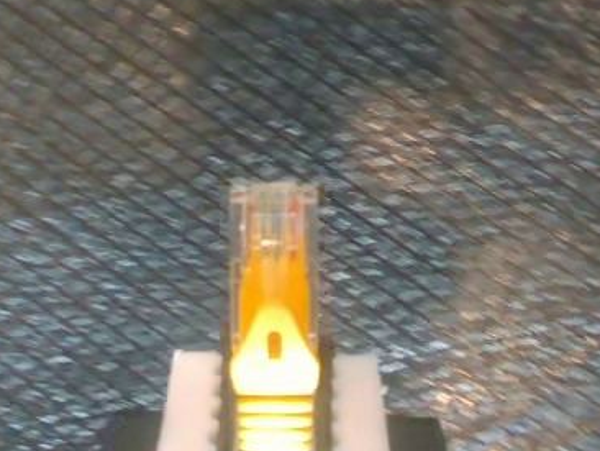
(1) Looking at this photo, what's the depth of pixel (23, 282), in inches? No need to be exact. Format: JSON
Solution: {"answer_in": 15}
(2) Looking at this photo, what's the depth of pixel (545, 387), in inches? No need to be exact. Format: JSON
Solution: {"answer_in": 15}
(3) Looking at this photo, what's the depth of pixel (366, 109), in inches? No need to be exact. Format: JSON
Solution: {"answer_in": 15}
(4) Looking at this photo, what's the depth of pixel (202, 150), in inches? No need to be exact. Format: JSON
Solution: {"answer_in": 15}
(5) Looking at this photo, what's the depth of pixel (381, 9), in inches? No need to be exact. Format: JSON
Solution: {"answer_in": 15}
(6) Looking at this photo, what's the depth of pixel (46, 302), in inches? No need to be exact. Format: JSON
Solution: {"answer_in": 15}
